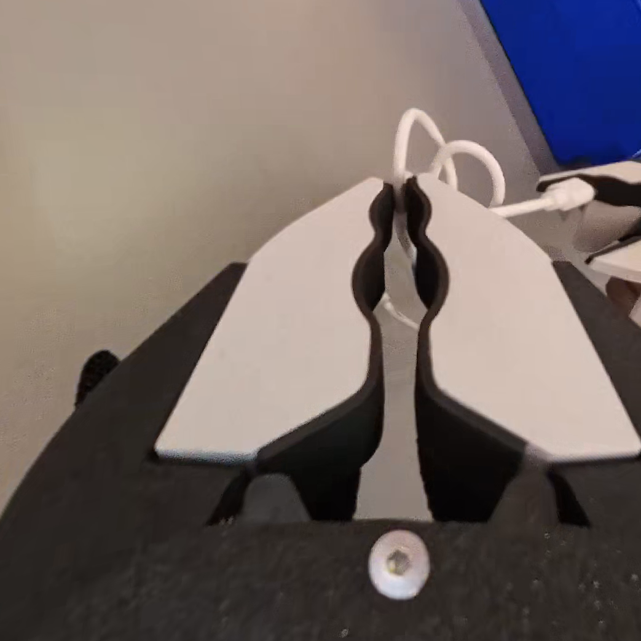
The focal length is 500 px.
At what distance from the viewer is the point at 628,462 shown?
6.1 cm

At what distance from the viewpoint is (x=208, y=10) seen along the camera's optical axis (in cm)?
20.5

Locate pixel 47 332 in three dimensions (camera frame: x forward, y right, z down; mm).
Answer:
(160, -75, 0)

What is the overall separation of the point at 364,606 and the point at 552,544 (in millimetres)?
19

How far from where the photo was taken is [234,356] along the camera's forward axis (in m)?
0.082

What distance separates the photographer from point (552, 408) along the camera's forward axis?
6.8 cm

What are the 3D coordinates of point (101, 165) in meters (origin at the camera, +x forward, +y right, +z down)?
(0.174, -0.071, -0.054)

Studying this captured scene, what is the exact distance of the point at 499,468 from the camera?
6.8 centimetres

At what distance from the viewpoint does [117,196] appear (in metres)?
0.174

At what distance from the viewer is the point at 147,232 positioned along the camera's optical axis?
178mm

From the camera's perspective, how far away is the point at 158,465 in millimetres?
71

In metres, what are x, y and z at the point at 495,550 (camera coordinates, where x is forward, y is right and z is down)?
(0.054, 0.018, 0.022)

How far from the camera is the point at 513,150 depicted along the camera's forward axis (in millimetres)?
312
